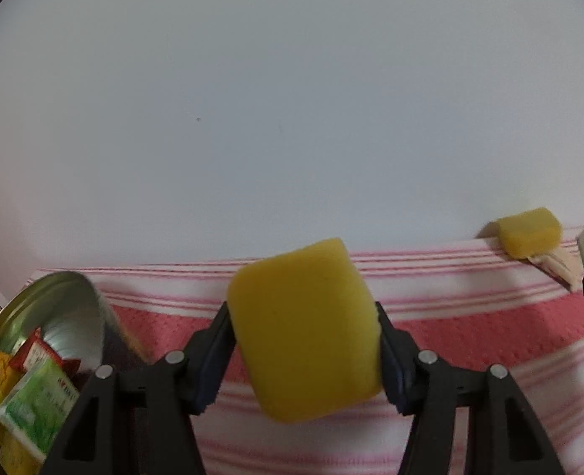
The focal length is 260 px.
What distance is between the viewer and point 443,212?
1.222 feet

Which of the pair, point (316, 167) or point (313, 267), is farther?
point (316, 167)

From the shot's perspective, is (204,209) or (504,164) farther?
(204,209)

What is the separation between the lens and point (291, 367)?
3.35 inches

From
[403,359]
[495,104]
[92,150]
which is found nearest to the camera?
[403,359]

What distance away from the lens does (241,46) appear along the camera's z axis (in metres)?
0.28

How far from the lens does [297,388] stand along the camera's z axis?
82 millimetres

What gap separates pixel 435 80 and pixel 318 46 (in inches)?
6.34

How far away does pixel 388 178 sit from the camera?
36.0 centimetres

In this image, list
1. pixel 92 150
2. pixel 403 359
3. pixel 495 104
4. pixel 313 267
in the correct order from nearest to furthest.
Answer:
pixel 403 359, pixel 313 267, pixel 495 104, pixel 92 150

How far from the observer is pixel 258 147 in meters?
0.37

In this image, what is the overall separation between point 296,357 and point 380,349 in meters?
0.03

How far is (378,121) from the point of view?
0.31m

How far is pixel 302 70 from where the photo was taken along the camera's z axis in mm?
289

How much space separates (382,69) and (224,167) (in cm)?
27.9

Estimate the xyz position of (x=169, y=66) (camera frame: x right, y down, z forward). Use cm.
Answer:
(-19.1, -26.2, 29.9)

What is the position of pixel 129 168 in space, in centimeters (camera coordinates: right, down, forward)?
(-31.9, -13.5, 42.1)

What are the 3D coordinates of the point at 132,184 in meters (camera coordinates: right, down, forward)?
(-0.323, -0.108, 0.442)

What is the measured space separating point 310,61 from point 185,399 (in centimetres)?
35.8

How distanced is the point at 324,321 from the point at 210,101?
361 mm

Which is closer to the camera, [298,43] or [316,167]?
[298,43]

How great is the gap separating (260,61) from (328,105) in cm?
11.3

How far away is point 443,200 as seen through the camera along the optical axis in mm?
360
